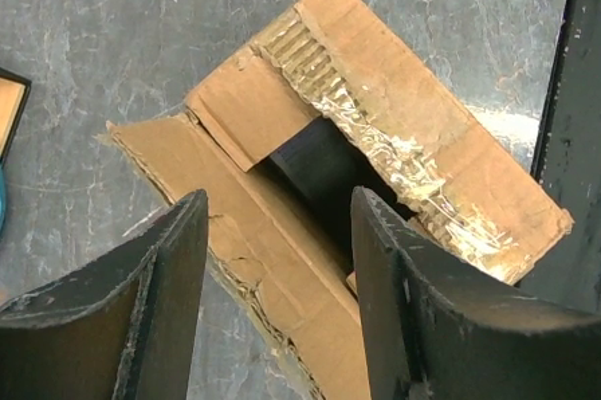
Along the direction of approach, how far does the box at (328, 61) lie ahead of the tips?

10.9 cm.

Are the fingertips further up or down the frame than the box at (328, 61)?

Down.

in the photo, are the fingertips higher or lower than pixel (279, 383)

Higher.

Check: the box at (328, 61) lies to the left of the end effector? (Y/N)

N.

